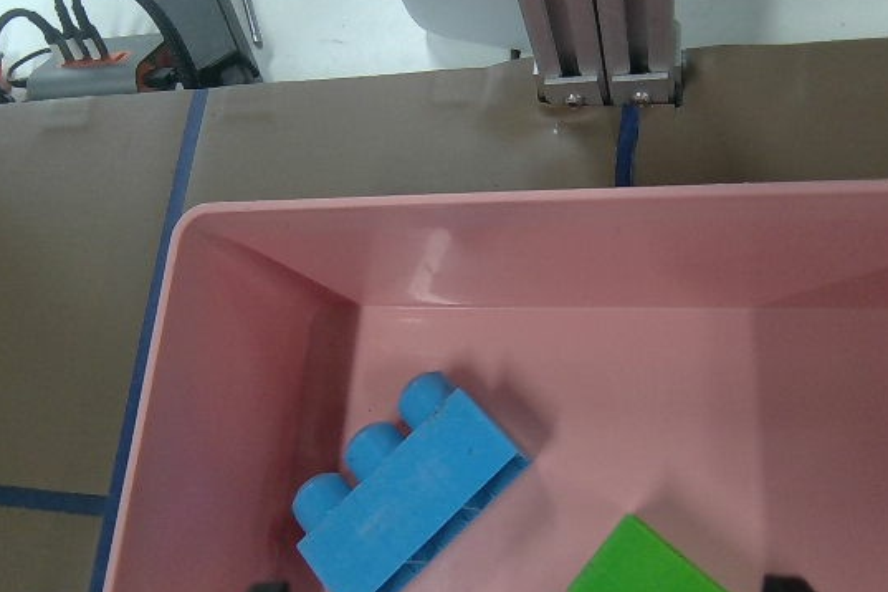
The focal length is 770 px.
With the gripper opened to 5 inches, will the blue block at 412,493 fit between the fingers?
yes
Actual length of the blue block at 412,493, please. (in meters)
I'd guess 0.095 meters.
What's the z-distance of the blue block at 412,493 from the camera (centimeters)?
Looks like 31.1 centimeters.
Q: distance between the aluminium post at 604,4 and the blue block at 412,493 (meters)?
It's about 0.211 meters.
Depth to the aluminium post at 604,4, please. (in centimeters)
Approximately 30.7 centimeters.
